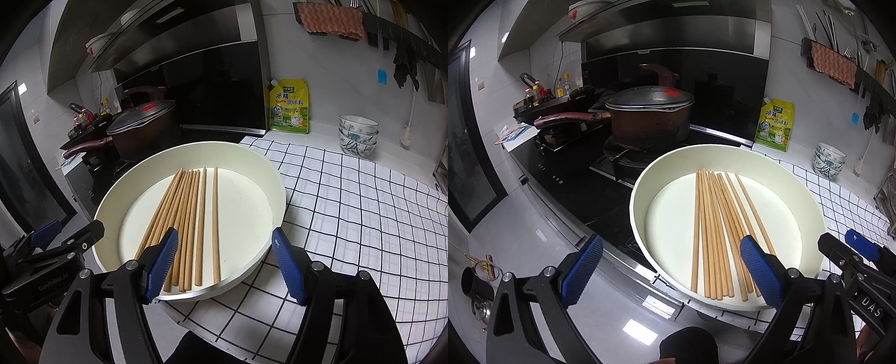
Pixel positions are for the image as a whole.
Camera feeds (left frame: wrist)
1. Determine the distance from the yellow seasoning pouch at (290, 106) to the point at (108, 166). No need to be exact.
68 centimetres
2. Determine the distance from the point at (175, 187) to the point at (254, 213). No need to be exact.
16 centimetres
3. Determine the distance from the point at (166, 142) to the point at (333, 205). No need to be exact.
37 centimetres
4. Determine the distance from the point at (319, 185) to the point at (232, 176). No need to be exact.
18 centimetres
